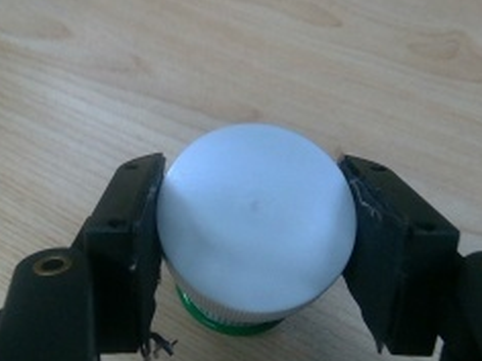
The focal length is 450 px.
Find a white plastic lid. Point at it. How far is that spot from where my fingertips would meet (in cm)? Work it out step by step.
Where the fingertips would meet: at (240, 196), depth: about 11.2 cm
White plastic lid: at (256, 200), depth: about 8.2 cm
Ahead = object depth - fingertip depth = 8.2 - 11.2 = -3.0 cm
Right of the fingertips: about 0.1 cm
Down from the fingertips: about -0.1 cm
Total distance = sqrt(ahead^2 + right^2 + down^2) = sqrt((-3.0)^2 + 0.1^2 + (-0.1)^2) = 3.0 cm
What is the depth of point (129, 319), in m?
0.07
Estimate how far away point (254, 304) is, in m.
0.08
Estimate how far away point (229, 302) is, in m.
0.08
